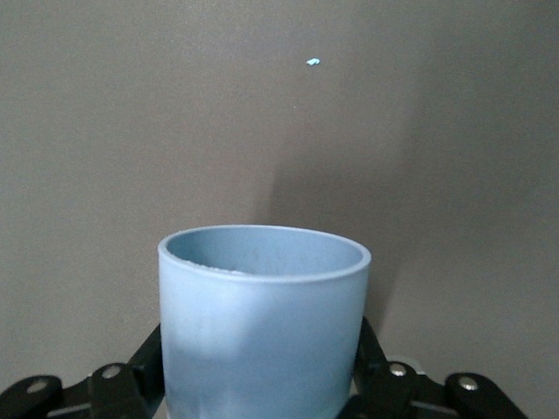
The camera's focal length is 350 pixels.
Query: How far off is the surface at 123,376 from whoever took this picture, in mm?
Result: 108 millimetres
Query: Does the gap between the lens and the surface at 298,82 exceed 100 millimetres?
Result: yes
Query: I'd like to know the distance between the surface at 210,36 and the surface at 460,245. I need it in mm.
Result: 196 millimetres
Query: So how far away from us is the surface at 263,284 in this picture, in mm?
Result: 95 millimetres
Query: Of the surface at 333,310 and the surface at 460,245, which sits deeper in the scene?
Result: the surface at 460,245
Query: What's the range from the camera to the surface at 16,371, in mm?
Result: 228 millimetres
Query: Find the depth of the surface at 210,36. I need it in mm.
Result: 208 millimetres
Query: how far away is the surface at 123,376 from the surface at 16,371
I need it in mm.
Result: 182 millimetres
